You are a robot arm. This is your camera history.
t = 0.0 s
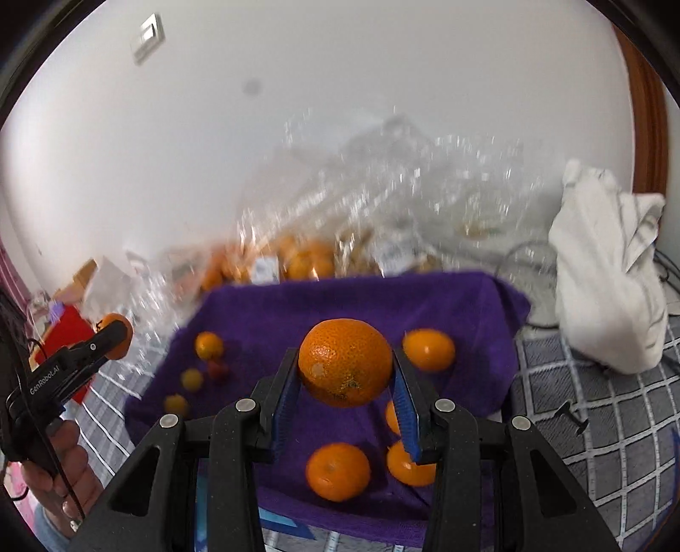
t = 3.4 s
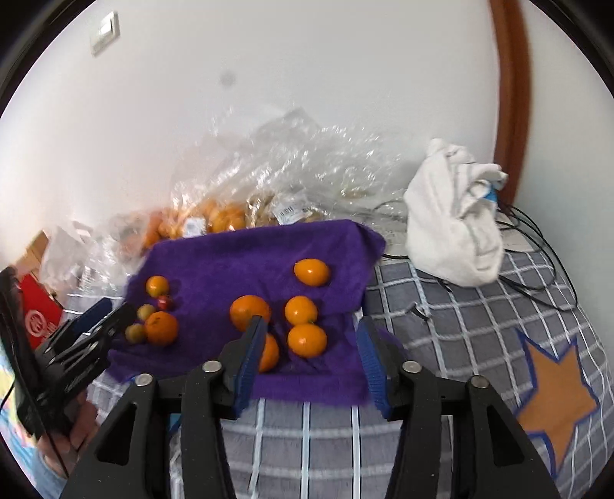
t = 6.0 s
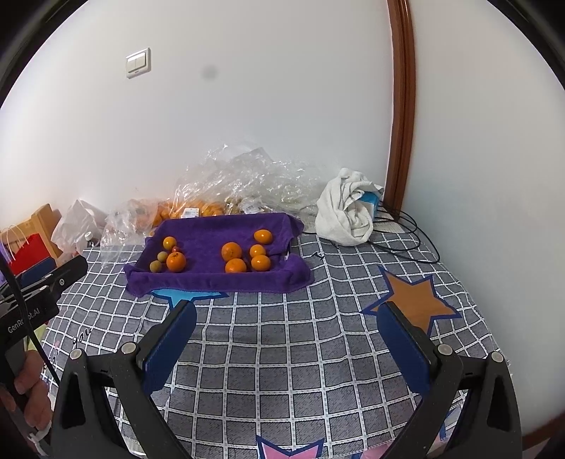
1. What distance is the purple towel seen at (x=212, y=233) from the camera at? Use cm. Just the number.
52.1
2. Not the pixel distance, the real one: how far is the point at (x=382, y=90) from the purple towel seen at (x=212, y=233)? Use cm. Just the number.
65.9
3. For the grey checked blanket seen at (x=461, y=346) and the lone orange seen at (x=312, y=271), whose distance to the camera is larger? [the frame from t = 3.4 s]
lone orange
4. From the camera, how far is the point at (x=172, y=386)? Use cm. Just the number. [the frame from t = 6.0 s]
22.1
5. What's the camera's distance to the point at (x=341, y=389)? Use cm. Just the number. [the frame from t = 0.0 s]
9.7
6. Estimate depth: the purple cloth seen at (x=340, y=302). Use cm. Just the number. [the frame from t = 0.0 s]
26.2
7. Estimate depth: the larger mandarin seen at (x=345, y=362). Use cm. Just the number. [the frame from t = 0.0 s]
9.9
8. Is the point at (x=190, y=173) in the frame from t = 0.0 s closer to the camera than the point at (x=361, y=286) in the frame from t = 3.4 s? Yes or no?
No
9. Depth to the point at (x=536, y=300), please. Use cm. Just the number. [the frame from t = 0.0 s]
20.8
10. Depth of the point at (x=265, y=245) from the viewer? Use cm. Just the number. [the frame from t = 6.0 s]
47.8
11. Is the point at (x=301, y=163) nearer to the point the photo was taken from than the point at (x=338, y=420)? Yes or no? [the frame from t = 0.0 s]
No
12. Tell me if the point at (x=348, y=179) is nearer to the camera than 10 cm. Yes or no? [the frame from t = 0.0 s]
No
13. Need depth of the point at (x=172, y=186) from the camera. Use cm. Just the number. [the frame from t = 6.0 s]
62.1
